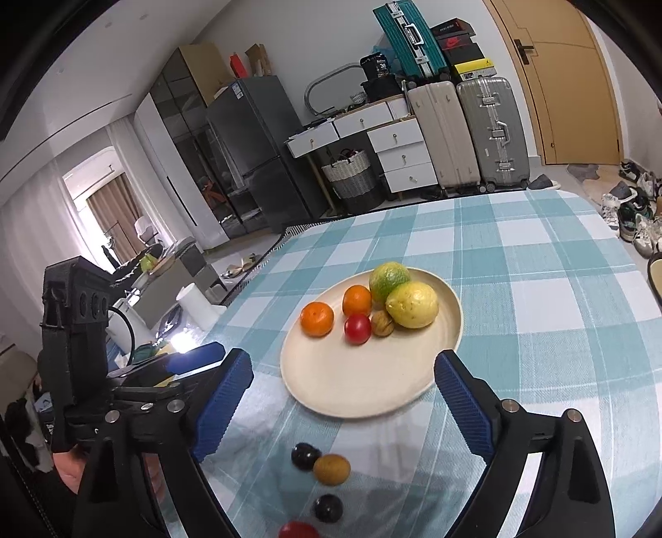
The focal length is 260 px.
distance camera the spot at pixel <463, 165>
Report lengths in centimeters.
126.9 cm
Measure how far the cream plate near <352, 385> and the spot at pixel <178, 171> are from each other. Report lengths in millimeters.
2998 mm
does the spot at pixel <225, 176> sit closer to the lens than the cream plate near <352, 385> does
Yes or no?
no
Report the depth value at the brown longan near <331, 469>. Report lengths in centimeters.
14.1 cm
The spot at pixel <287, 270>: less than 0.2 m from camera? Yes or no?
no
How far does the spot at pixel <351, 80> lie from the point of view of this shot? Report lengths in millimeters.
1370 mm
